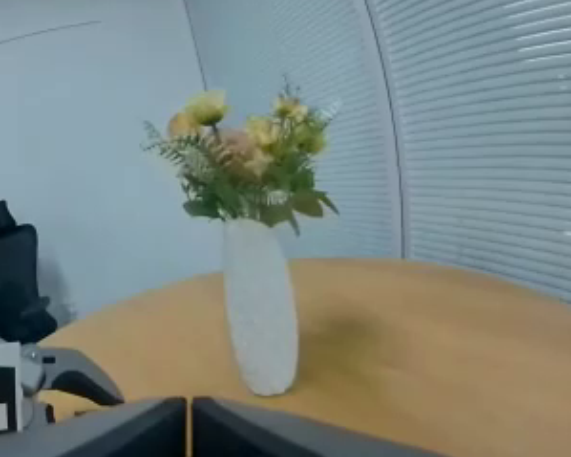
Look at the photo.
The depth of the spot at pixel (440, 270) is 0.58 m.
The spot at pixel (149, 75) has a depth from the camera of 1.51 m.
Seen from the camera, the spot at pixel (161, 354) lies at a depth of 0.39 m.
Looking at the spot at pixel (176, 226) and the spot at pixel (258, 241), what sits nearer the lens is the spot at pixel (258, 241).
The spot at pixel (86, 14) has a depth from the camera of 1.26 m.
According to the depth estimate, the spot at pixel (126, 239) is 1.53 m from the camera.
